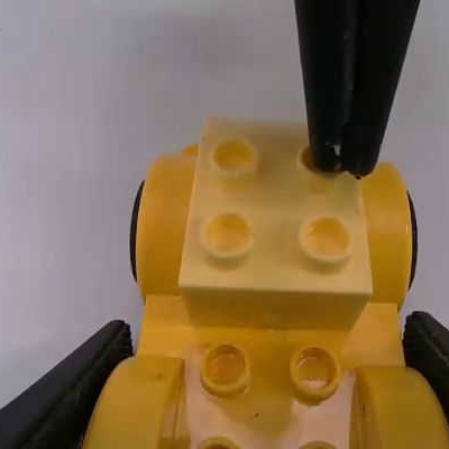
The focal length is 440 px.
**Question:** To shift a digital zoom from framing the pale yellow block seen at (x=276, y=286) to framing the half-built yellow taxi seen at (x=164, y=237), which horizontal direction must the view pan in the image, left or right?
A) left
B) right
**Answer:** A) left

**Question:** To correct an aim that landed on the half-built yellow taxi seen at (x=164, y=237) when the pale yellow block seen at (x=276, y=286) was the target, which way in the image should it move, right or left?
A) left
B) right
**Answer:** B) right

